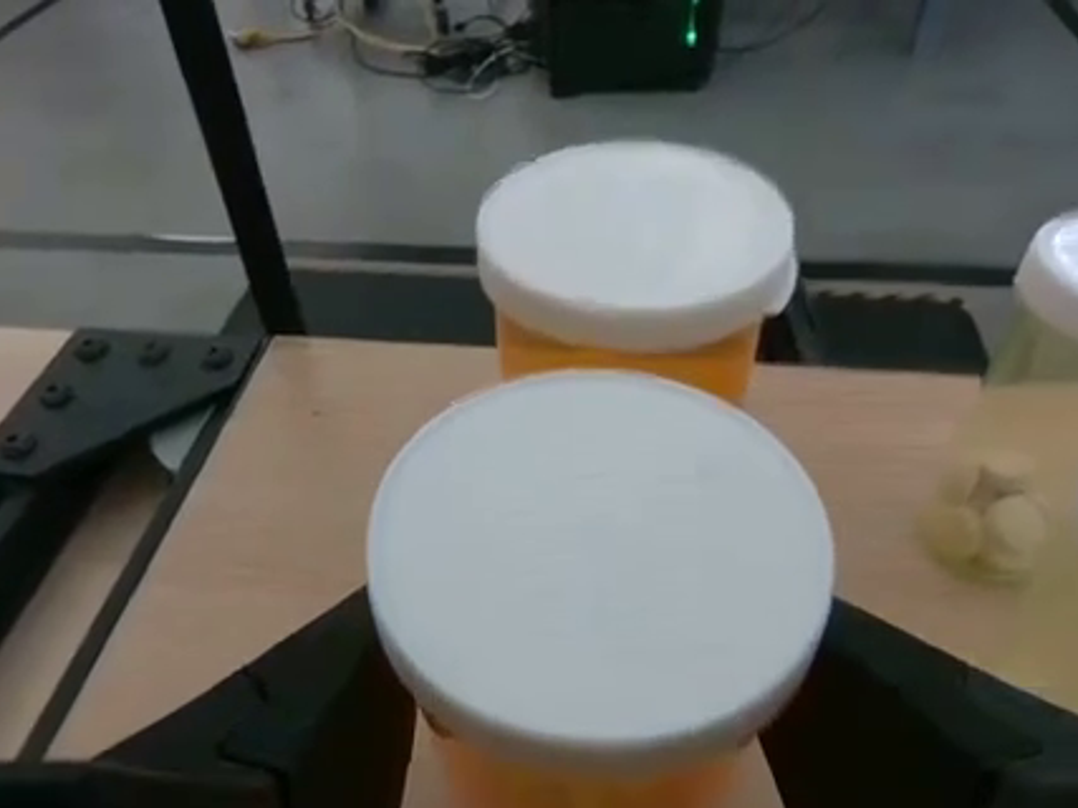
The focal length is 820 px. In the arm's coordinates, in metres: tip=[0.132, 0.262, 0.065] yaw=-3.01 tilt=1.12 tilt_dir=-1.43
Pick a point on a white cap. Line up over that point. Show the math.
White cap: at (599, 594)
Spot straight below the gripper: (578, 605)
Error right in the picture ~ -0.001 m
Error up in the picture ~ -0.019 m
Picture right, in the arm's axes = (cos(yaw), sin(yaw)) = (cos(-3.01), sin(-3.01)) = (-0.991, -0.131)
Picture up, in the arm's axes = (-sin(yaw), cos(yaw)) = (0.131, -0.991)
Move = error right * picture right + error up * picture up = -0.001 * (-0.991, -0.131) + (-0.019) * (0.131, -0.991) = (-0.001, 0.019) m
Goal = tip + move = (0.132, 0.262) + (-0.001, 0.019) = (0.131, 0.281) m
Length of the move = sqrt((-0.001)**2 + 0.019**2) = 0.019 m
Lined up to begin with (within 0.02 m)? 0.019 < 0.02, so yes
